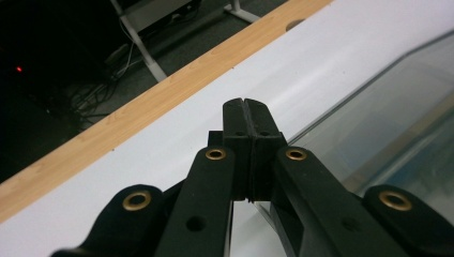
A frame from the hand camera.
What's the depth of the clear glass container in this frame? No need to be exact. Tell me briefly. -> 22 centimetres.
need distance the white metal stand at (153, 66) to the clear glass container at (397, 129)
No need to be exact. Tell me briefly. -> Around 158 centimetres, point to point.
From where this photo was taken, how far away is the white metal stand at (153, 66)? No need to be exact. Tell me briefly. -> It's roughly 159 centimetres from the lens.
